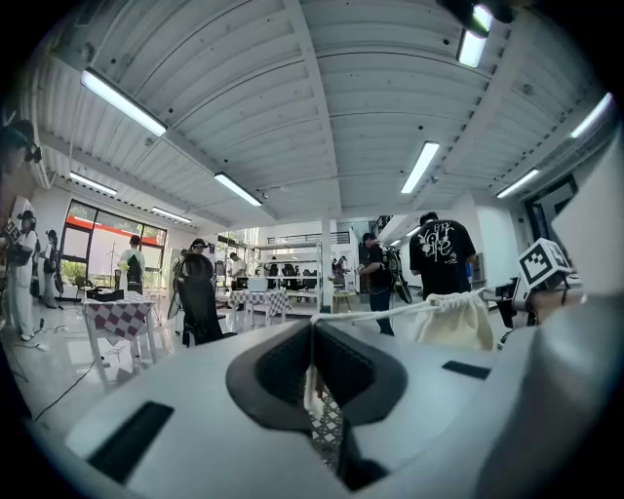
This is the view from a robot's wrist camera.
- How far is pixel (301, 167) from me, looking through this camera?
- 2.368 m.
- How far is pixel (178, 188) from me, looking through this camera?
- 2.485 m.
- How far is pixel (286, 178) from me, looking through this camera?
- 2.675 m.
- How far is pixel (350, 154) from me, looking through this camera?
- 2.064 m.
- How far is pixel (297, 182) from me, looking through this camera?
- 2.786 m.
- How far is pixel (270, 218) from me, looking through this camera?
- 4.360 m.
